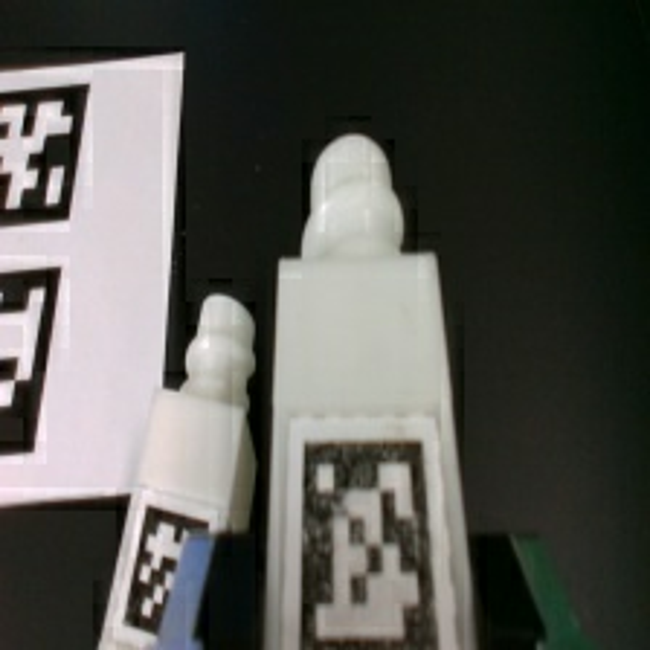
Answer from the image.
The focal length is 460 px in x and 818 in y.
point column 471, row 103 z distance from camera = 22.4 cm
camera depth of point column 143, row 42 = 23.7 cm
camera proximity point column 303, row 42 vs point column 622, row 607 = point column 622, row 607
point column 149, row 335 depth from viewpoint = 18.7 cm
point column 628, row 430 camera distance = 17.5 cm
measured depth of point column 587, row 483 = 16.9 cm
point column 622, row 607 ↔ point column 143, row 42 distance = 25.1 cm
